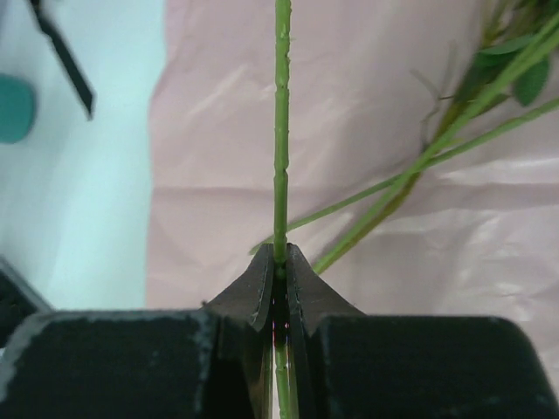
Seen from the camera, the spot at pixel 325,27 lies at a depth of 11.0 in.
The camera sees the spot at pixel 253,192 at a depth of 12.1 in.
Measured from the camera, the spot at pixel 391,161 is 9.9 in away.
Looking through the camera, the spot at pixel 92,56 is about 17.0 in away.
